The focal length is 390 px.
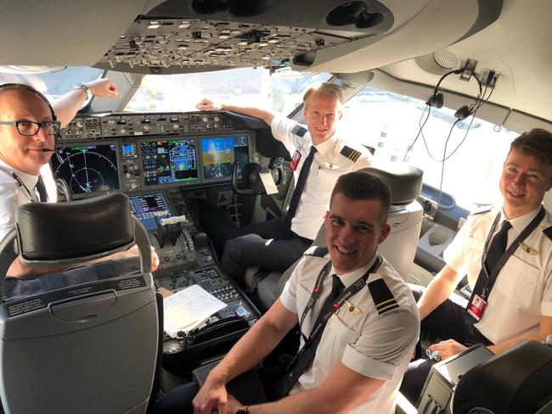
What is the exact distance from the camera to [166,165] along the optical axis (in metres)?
2.93

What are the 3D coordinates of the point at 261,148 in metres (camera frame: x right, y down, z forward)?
(-0.13, -0.51, 3.34)

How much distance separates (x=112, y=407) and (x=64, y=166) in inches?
71.1

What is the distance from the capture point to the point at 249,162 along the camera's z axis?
3.29 meters

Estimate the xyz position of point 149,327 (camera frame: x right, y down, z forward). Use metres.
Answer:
(-0.40, 0.38, 1.22)

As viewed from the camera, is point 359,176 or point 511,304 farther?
point 511,304

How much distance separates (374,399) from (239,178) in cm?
220

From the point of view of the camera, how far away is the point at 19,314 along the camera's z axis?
97 centimetres

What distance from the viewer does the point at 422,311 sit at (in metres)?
1.91

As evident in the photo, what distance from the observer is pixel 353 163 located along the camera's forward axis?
2.49 metres

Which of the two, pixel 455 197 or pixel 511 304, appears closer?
pixel 511 304

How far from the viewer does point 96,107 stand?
9.29 ft

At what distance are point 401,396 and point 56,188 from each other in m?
2.05

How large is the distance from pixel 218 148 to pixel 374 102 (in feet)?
4.89

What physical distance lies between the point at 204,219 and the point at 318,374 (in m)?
2.03

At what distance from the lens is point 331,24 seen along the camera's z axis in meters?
1.12

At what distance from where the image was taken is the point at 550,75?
1.68 m

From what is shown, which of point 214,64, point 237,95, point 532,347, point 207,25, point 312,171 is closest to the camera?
point 532,347

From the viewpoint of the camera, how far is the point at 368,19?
1130 millimetres

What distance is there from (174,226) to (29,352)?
61.7 inches

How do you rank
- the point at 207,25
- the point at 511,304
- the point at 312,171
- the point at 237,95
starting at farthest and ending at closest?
the point at 237,95 > the point at 312,171 > the point at 511,304 > the point at 207,25

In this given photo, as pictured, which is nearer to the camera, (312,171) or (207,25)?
(207,25)

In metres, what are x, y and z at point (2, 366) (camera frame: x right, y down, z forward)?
(-0.70, 0.41, 0.99)
